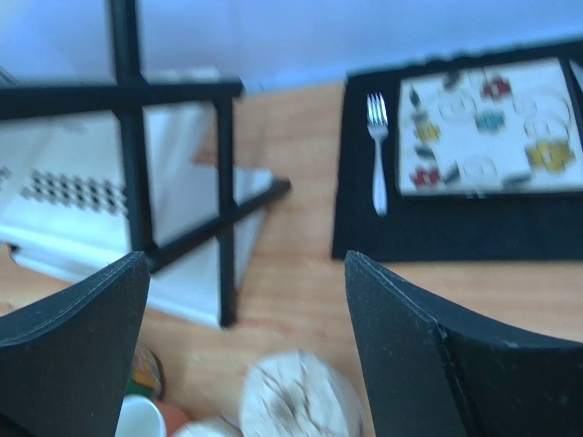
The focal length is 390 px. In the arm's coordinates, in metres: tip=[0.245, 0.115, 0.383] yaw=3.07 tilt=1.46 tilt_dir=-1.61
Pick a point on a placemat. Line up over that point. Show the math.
Placemat: at (455, 227)
Going straight down, the gripper lands at: (347, 383)
Gap right in the image ≈ 0.147 m
Gap up in the image ≈ 0.183 m
Image right, in the arm's axes = (cos(yaw), sin(yaw)) = (cos(3.07), sin(3.07)) = (-0.997, 0.072)
Image up, in the arm's axes = (-sin(yaw), cos(yaw)) = (-0.072, -0.997)
Move = gap right · image right + gap up · image up = 0.147 · (-0.997, 0.072) + 0.183 · (-0.072, -0.997) = (-0.160, -0.172) m
Goal = tip + move = (0.245, 0.115) + (-0.160, -0.172) = (0.085, -0.057) m
Distance to move = √((-0.160)² + (-0.172)²) = 0.235 m
Already lined up (within 0.02 m)? 0.235 ≥ 0.02, so no
